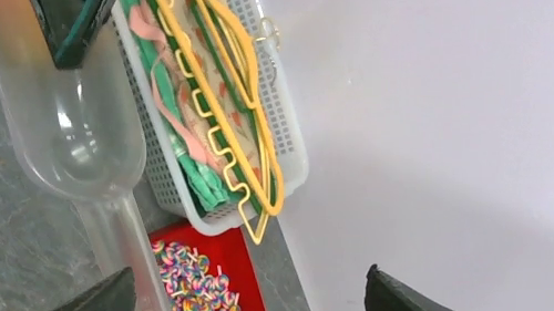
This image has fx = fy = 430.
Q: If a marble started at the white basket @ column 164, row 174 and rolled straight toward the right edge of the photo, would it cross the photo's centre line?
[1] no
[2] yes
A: 2
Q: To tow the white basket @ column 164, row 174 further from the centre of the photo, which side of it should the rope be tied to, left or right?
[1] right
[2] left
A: 2
